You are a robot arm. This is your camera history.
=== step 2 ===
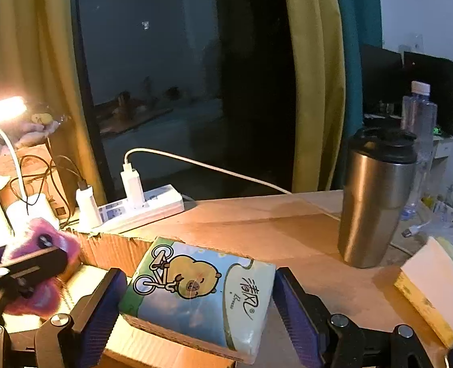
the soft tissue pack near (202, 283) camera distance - 10 cm.
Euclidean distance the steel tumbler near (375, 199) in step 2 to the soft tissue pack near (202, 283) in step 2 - 22 cm.
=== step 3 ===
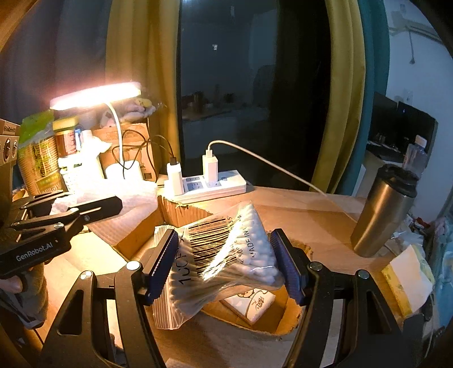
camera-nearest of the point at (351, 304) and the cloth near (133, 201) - The point at (351, 304).
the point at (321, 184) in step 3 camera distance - 81 cm.
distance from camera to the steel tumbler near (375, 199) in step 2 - 23 cm.
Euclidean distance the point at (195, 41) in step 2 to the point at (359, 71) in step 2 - 61 cm.
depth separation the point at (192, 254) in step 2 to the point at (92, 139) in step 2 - 39 cm.
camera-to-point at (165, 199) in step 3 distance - 29 cm.
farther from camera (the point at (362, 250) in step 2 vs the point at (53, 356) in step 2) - The point at (362, 250) in step 2.
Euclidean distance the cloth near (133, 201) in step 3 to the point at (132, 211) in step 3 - 1 cm.
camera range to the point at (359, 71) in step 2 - 77 cm.
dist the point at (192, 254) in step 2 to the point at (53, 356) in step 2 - 8 cm.
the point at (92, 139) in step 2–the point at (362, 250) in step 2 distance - 56 cm.
